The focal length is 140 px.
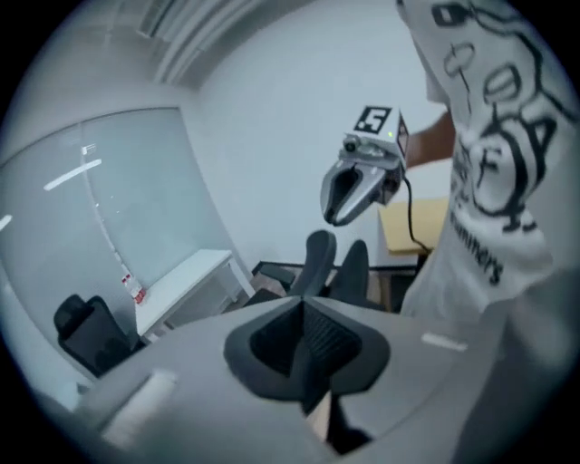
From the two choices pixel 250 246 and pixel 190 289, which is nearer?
pixel 190 289

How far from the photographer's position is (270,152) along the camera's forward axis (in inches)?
39.38

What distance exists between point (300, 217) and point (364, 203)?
1.03m

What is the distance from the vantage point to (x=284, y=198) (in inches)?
45.64

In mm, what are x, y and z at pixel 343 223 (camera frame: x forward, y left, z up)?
(172, -66, 11)

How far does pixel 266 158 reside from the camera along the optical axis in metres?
1.03

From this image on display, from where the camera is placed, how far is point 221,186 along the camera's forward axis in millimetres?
1339

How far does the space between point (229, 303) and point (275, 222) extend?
1.07 meters

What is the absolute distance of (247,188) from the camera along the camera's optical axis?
1.24 metres

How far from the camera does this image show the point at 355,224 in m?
1.06

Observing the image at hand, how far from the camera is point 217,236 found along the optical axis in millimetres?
1361

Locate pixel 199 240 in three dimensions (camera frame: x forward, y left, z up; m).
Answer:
(1.182, 0.903, -0.090)

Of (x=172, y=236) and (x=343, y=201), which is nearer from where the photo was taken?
(x=343, y=201)

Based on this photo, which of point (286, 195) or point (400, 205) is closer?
point (400, 205)

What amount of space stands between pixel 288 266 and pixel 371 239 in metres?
0.92

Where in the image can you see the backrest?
[319,258]

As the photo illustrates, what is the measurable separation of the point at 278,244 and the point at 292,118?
1141 millimetres

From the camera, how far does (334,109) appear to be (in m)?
0.70
